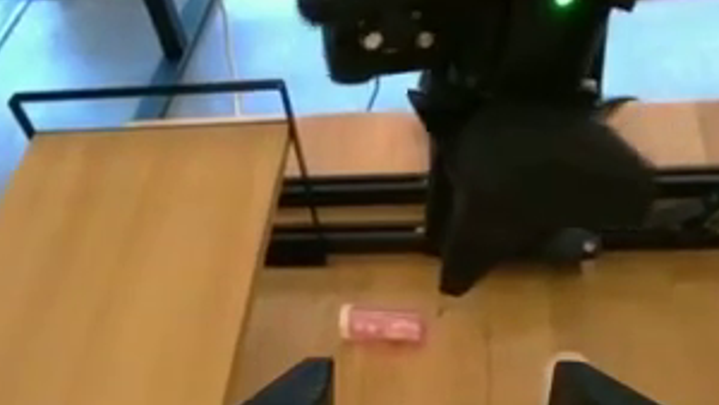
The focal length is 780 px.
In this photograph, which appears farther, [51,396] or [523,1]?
[51,396]

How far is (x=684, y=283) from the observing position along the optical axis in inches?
22.95

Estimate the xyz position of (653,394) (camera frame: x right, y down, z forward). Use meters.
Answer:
(0.204, 0.133, 0.524)

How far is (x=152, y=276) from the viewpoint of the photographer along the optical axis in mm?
473

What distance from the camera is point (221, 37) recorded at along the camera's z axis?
2443 mm

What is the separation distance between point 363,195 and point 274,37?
181.6 centimetres

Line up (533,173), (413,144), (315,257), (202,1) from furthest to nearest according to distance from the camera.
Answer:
(202,1) → (413,144) → (315,257) → (533,173)

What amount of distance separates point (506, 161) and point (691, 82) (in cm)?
197.4

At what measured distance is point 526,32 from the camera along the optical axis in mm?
297

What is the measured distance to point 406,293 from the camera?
61.6cm

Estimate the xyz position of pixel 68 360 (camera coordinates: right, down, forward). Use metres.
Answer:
(-0.165, 0.090, 0.437)

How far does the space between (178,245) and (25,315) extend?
10.0cm

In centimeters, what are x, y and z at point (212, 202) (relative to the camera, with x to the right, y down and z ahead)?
(-9.6, 0.1, 50.9)

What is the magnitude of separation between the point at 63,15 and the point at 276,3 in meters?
0.750

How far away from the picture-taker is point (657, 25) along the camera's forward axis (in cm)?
221.7

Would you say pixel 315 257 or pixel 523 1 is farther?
pixel 315 257

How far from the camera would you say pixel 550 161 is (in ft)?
0.830

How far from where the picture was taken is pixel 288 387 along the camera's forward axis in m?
0.092

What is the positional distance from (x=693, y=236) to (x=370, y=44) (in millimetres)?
404

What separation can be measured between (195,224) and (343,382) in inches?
6.55

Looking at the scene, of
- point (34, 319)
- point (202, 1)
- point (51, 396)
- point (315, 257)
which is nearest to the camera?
point (51, 396)

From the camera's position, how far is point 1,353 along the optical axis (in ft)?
1.471

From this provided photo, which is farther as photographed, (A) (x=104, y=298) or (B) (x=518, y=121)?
(A) (x=104, y=298)
